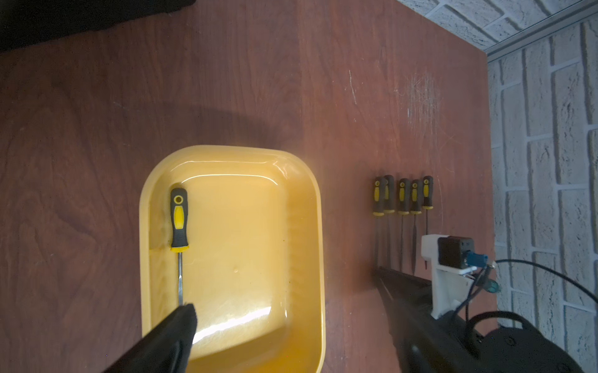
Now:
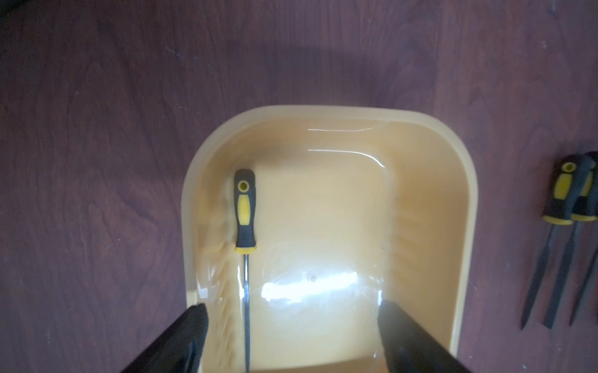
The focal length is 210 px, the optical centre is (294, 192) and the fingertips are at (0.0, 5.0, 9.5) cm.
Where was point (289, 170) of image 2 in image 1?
[213, 187]
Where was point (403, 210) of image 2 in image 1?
[292, 212]
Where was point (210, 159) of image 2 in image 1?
[156, 180]
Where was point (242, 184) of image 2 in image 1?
[177, 198]
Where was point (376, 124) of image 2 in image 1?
[268, 158]
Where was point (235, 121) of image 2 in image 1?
[174, 154]
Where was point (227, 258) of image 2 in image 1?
[163, 258]
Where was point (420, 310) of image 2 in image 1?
[308, 279]
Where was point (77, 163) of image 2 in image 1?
[13, 187]
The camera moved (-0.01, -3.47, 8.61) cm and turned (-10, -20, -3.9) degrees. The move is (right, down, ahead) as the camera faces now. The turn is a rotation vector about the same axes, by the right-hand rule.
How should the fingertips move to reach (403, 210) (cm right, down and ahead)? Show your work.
Same point in image 1: (292, 212)
Lens distortion: small
Without the rotation = (292, 212) rotated by (10, 20, 3.9) degrees = (368, 177)
Parallax in x = 368 − 403 = -35 px
Pixels from centre = 368 − 294 = 74 px
Depth = (focal length × move right − pixels from centre × move ahead) ÷ parallax = (210 × (-0.01) − 74 × 8.61) ÷ (-35) = (-2.1 − 637.14) ÷ (-35) = -639.24 ÷ (-35) = 18.3 cm
Right of the camera = (x − centre x) × depth ÷ focal length = (403 − 294) × 18.3 ÷ 210 = 9.5 cm
Down from the camera = (y − centre y) × depth ÷ focal length = (210 − 192) × 18.3 ÷ 210 = 1.6 cm
From the fingertips = (right, down, depth) − fingertips = (9.5, 1.6, 18.3) − (0.0, 5.0, 9.5) = (9.5, -3.4, 8.8) cm
Between the fingers? no
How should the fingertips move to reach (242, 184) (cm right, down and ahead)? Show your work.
Same point in image 1: (177, 198)
Lens distortion: small
Without the rotation = (177, 198) rotated by (10, 20, 3.9) degrees = (261, 157)
Parallax in y = 157 − 184 = -27 px
Pixels from centre = 157 − 192 = -35 px
Depth = (focal length × move down − pixels from centre × move ahead) ÷ parallax = (210 × (-3.47) − (-35) × 8.61) ÷ (-27) = (-728.7 − (-301.35)) ÷ (-27) = -427.35 ÷ (-27) = 15.8 cm
Right of the camera = (x − centre x) × depth ÷ focal length = (242 − 294) × 15.8 ÷ 210 = -3.9 cm
Down from the camera = (y − centre y) × depth ÷ focal length = (184 − 192) × 15.8 ÷ 210 = -0.6 cm
From the fingertips = (right, down, depth) − fingertips = (-3.9, -0.6, 15.8) − (0.0, 5.0, 9.5) = (-3.9, -5.6, 6.3) cm
Between the fingers? no
